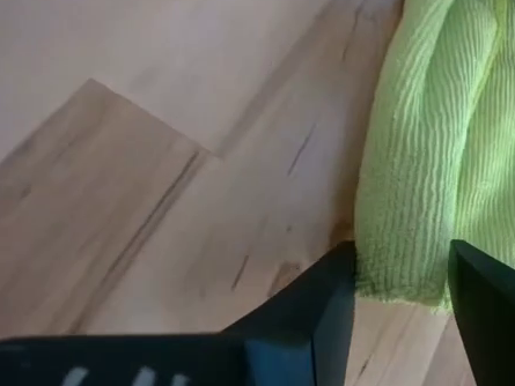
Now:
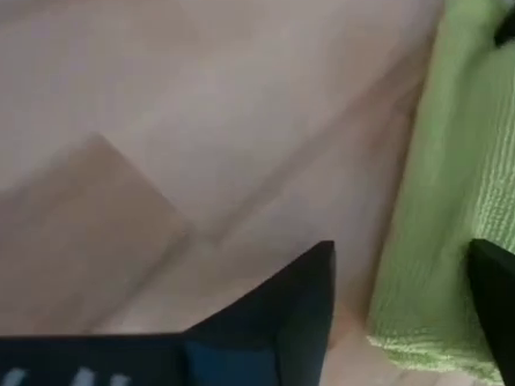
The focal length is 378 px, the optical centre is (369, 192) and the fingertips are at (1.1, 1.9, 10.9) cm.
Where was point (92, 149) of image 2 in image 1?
[87, 94]
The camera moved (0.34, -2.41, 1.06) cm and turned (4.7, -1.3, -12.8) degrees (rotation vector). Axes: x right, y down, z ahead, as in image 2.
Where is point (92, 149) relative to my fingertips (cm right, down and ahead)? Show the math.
Match in image 1: (87, 94)
Lens distortion: small
Without the rotation = (87, 94) rotated by (-4.7, 1.3, 12.8) degrees = (131, 71)
Shift in y = 71 - 149 = -78 px
Pixels from centre = 71 - 192 = -121 px
Depth = (focal length · move down - pixels from centre · move ahead) / shift = (378 · (-2.41) - (-121) · 1.06) / (-78) = (-910.98 - (-128.26)) / (-78) = -782.72 / (-78) = 10.0 cm
Right of the camera = (x - centre x) · depth / focal length = (92 - 369) · 10.0 / 378 = -7.3 cm
Down from the camera = (y - centre y) · depth / focal length = (149 - 192) · 10.0 / 378 = -1.1 cm
From the fingertips = (right, down, depth) - fingertips = (-7.3, -1.1, 10.0) - (1.1, 1.9, 10.9) = (-8.4, -3.0, -0.9) cm
Between the fingers? no
